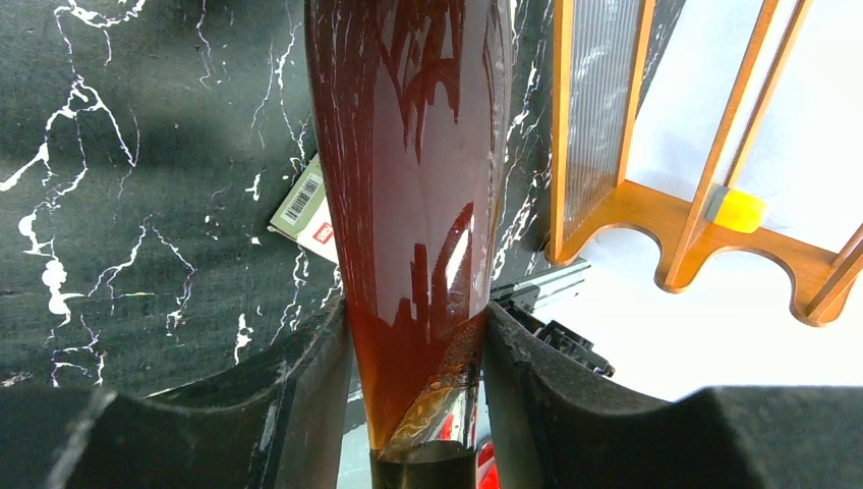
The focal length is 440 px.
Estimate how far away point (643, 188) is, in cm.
64.3
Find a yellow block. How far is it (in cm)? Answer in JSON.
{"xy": [734, 208], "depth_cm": 50.5}
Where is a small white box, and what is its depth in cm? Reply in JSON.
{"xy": [304, 208], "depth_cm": 25.5}
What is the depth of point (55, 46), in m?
0.166
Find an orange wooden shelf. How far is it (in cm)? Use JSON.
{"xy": [562, 122], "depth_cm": 44.2}
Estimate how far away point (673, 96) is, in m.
0.650
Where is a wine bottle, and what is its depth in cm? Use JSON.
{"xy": [413, 154], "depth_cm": 9.6}
